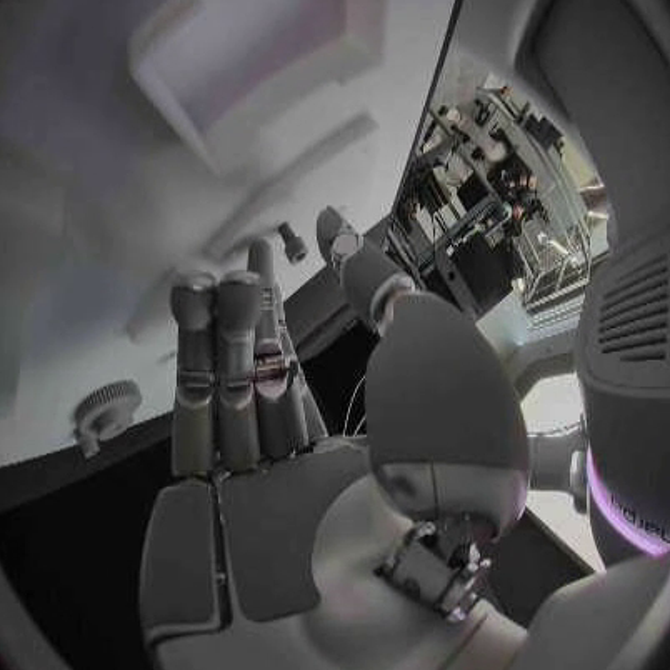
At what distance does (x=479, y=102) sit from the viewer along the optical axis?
5.396ft

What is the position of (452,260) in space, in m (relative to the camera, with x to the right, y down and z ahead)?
(0.621, -0.308, 1.054)

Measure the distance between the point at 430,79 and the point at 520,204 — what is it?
2.831 metres

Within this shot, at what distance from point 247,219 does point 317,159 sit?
47 millimetres

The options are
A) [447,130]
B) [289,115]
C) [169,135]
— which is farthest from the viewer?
[447,130]

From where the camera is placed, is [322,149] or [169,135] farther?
[322,149]

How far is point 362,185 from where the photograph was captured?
162mm

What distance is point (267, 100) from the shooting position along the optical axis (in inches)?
2.37

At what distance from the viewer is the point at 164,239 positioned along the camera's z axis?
80 mm

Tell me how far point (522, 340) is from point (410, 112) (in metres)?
4.036

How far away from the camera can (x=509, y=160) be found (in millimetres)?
1781

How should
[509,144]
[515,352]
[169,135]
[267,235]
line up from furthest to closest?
[515,352] → [509,144] → [267,235] → [169,135]

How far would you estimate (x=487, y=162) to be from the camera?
182.3 centimetres

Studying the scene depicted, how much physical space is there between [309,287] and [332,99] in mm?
233

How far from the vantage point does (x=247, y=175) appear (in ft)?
0.286

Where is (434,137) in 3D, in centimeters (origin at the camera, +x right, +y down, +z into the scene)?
(95.8, -150.2, 167.9)

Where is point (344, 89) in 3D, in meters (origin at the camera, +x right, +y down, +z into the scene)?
(0.004, -0.088, 0.076)

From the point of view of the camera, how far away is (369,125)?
0.107 meters

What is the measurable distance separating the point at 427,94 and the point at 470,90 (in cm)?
254.3

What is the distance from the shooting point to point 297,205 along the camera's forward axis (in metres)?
0.128

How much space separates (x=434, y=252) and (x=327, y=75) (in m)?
1.087

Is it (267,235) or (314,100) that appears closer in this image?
(314,100)
